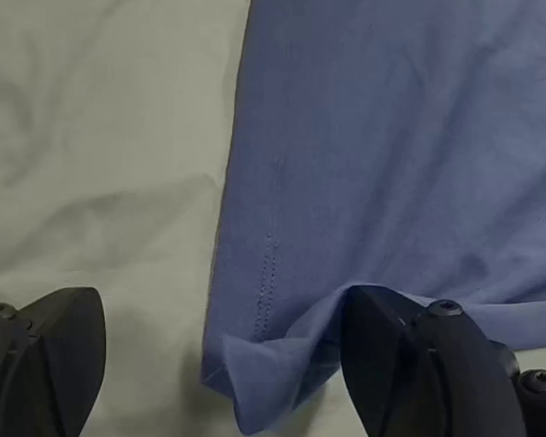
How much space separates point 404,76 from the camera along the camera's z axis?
0.179 metres

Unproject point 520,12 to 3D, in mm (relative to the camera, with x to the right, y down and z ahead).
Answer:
(189, -135, 224)

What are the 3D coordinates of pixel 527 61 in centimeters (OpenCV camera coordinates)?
(17.2, -9.0, 21.0)

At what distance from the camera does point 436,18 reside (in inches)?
7.67

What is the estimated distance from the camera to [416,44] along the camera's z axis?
0.611 feet

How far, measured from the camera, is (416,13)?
0.192 m

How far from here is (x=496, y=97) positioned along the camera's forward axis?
0.649ft

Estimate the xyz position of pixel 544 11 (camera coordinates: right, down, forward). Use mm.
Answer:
(224, -144, 233)

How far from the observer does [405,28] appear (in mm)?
187

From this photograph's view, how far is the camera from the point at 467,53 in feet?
0.636

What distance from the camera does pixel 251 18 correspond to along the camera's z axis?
0.162 meters

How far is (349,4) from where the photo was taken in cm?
17.9
